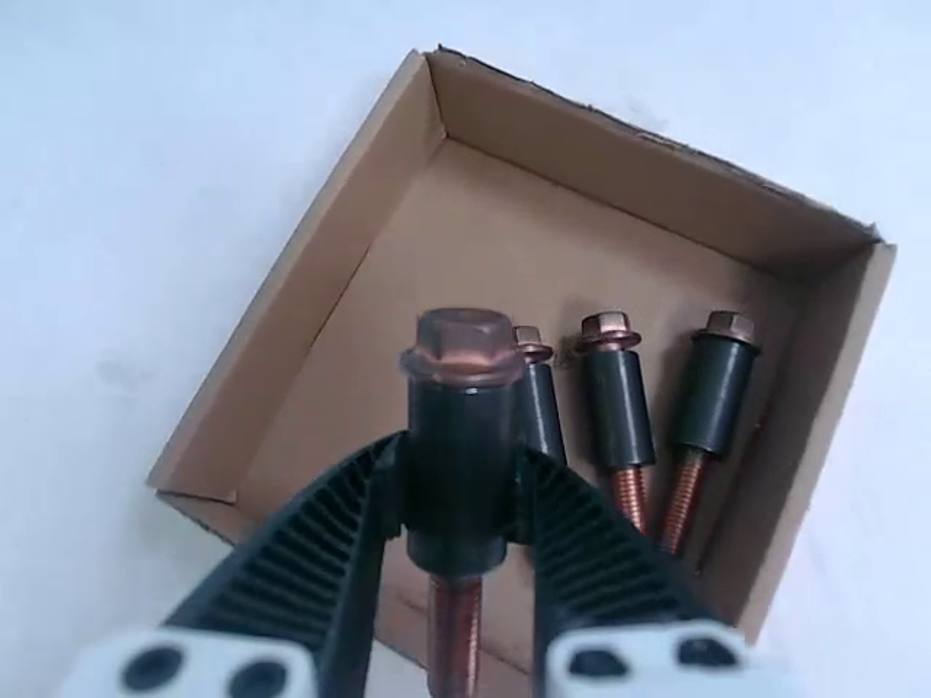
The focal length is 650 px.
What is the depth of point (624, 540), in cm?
9.8
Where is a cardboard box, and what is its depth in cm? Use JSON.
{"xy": [483, 189], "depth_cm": 25.0}
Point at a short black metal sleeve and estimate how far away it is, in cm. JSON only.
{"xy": [616, 393], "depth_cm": 21.3}
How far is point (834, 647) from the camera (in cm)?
20.4
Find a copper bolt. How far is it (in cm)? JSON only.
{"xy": [454, 614], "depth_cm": 12.8}
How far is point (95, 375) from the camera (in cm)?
23.6
